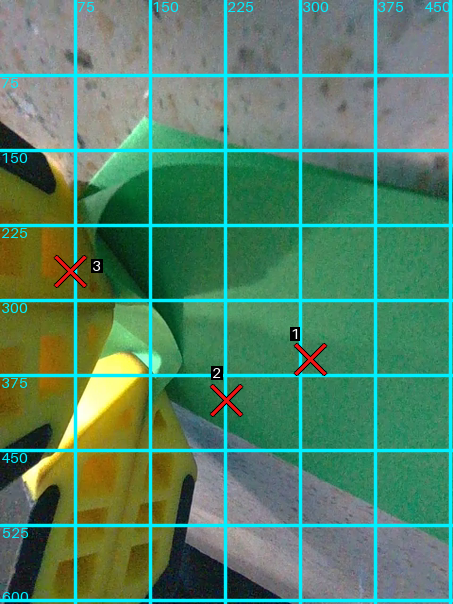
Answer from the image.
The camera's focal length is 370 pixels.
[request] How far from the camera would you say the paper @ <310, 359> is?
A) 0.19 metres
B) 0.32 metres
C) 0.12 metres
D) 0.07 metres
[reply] D
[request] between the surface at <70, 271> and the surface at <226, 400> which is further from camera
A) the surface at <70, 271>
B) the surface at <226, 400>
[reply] B
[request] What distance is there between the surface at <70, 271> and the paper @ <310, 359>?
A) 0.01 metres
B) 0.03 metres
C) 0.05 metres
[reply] C
